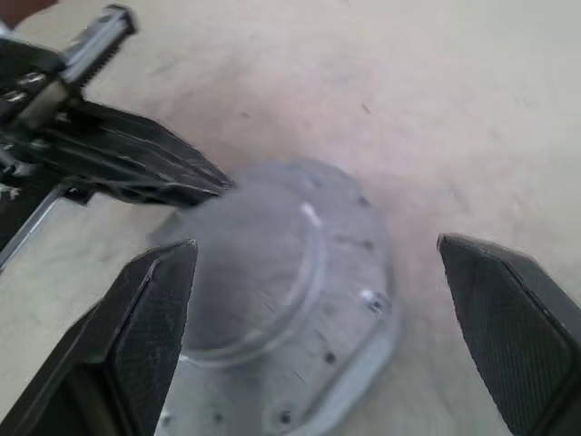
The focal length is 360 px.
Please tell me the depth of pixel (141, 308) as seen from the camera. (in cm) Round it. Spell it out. seven centimetres
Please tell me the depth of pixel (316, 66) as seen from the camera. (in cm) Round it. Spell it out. twenty-two centimetres
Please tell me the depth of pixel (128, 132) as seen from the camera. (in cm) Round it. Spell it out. thirteen centimetres
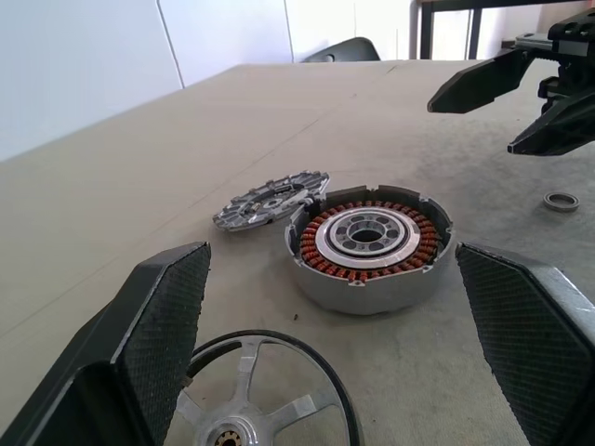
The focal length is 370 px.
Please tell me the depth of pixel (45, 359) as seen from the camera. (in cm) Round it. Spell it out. twenty centimetres
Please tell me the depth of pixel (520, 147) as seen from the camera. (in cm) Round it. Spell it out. twenty centimetres
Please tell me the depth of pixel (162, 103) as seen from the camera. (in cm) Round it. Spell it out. sixty-eight centimetres
